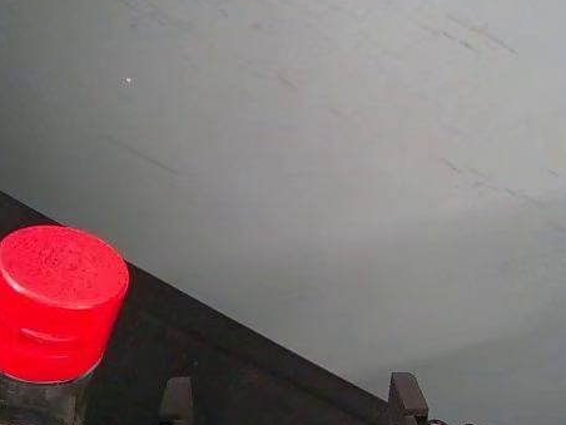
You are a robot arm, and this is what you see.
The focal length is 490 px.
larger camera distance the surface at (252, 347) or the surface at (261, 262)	The surface at (261, 262).
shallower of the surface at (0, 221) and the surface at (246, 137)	The surface at (0, 221).
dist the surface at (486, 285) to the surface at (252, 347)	39.9 centimetres.
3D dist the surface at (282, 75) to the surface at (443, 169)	22.8 centimetres.
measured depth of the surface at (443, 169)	60.9 centimetres.
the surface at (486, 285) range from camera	65.1 centimetres.
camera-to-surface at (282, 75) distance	60.6 centimetres.
